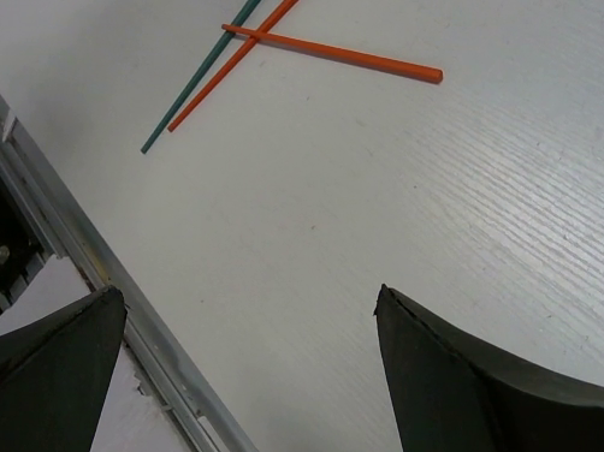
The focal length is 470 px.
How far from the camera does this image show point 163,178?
0.394 meters

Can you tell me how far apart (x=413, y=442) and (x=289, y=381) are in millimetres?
203

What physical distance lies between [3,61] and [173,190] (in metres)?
0.348

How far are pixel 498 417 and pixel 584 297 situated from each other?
21.3 centimetres

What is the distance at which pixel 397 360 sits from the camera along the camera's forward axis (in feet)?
0.420

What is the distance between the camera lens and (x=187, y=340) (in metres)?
0.348

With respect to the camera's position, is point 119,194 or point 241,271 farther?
point 119,194

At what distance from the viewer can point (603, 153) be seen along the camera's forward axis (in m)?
0.264

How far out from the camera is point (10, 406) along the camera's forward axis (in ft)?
0.261

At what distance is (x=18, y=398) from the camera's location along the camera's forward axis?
8.2 centimetres

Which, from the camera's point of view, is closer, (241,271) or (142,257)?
(241,271)

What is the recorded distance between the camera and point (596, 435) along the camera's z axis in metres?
0.052

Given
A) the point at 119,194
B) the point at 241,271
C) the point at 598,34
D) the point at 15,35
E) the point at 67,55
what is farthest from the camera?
the point at 15,35

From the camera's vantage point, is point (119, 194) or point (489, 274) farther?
point (119, 194)

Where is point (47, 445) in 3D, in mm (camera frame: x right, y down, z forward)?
(-54, 46, 93)

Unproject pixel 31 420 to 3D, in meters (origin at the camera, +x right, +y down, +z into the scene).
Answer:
(-0.053, 0.038, 0.087)

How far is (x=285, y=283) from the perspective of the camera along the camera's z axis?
325 mm

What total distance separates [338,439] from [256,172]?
194mm

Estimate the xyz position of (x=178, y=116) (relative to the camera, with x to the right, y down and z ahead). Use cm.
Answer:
(-10.6, -9.4, 40.0)

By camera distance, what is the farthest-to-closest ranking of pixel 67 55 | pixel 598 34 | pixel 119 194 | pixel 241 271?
pixel 67 55 → pixel 119 194 → pixel 241 271 → pixel 598 34

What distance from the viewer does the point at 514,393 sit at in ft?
0.231

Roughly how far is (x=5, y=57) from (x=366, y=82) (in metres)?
0.469
